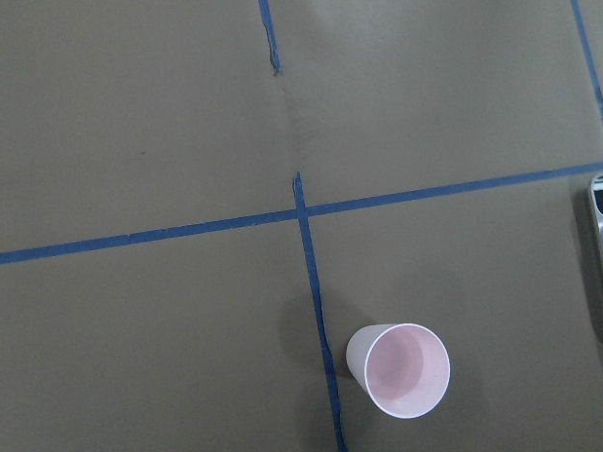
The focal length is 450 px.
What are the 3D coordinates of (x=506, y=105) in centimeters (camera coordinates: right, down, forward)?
(21.0, -12.4, 46.6)

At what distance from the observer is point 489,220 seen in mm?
453

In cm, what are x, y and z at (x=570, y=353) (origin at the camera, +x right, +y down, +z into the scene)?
(27.1, 12.8, 45.5)

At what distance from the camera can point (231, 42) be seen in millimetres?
423

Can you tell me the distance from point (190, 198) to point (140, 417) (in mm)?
193

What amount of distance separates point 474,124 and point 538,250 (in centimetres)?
14.4

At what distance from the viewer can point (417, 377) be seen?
40.8 centimetres

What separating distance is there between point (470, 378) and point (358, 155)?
24.0 cm

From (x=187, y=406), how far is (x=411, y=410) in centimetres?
19.0

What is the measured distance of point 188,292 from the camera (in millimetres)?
400

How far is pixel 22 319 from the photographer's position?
376 millimetres

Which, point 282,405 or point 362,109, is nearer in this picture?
point 282,405

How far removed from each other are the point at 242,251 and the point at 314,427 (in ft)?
0.561

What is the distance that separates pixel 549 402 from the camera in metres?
0.446

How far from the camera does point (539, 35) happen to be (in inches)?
18.86

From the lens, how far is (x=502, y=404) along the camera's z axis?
1.440 ft

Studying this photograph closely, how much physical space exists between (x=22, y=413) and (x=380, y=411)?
307 mm

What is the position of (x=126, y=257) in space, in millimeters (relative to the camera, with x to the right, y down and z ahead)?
(-152, 27, 393)

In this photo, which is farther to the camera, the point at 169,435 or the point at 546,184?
the point at 546,184

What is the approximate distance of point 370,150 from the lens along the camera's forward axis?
1.437 ft
